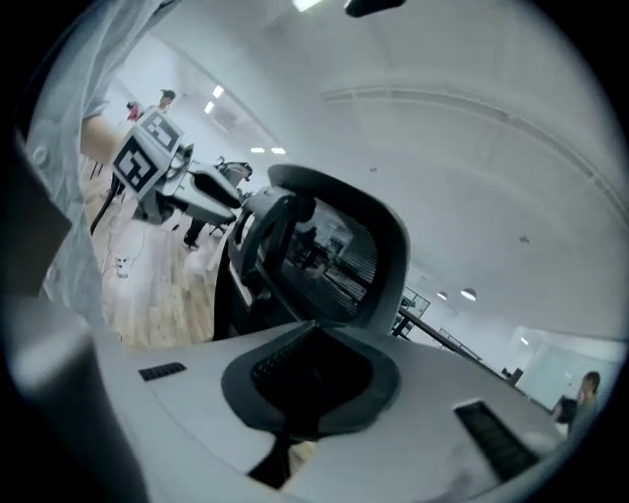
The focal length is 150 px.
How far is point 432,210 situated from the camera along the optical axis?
2.959 metres

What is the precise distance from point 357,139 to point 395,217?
3405 mm

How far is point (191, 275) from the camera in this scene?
1325mm

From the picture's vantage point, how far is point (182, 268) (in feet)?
4.267

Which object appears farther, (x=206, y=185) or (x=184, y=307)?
(x=184, y=307)

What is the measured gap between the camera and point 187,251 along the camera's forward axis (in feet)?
5.256

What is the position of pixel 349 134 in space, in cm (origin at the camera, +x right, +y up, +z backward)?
(68.1, 234.6, -253.2)

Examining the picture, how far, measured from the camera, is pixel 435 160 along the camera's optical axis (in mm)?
1906

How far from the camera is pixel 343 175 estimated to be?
335.1cm

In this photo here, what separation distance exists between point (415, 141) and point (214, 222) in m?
3.040

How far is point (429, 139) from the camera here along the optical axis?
65.61 inches

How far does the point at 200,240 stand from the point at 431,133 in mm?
4060

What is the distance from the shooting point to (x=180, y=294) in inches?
40.51

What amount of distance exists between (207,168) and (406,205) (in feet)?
14.153

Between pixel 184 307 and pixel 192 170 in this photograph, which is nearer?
pixel 192 170

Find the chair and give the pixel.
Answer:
[334, 256]

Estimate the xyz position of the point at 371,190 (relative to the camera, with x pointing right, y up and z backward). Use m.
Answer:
(1.519, 1.602, -3.716)

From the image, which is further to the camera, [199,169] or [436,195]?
[436,195]
